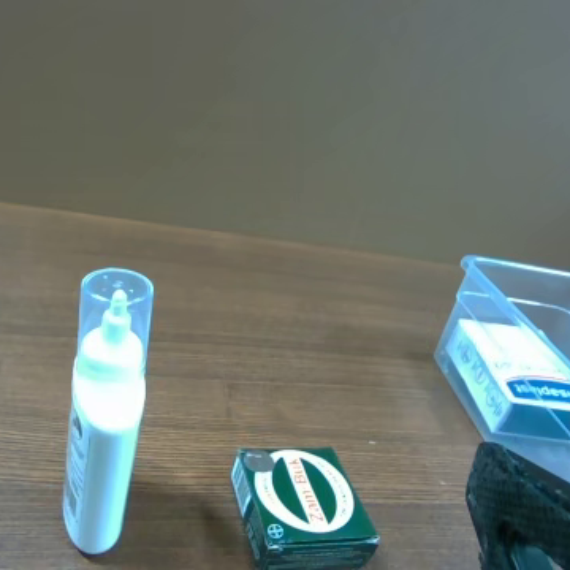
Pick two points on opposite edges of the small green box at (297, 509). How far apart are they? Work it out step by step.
Real size ≈ 6.7 cm
Edges: (239, 511), (362, 507)
Size in pixels = √((362 - 239)² + (511 - 507)²) = 123 px
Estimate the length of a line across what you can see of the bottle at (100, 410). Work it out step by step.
Real size ≈ 2.9 cm
Edges: (71, 408), (141, 414)
Size in pixels = √((141 - 71)² + (414 - 408)²) = 70 px
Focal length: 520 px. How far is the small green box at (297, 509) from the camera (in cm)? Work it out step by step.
Depth = focal length × real size / size in pixels = 520 × 6.7 / 123 = 28.3 cm
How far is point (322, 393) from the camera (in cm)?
40.0
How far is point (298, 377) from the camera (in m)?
0.412
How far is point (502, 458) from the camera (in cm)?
8.5
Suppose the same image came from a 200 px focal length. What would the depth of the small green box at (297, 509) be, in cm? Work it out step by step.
Depth = focal length × real size / size in pixels = 200 × 6.7 / 123 = 10.9 cm
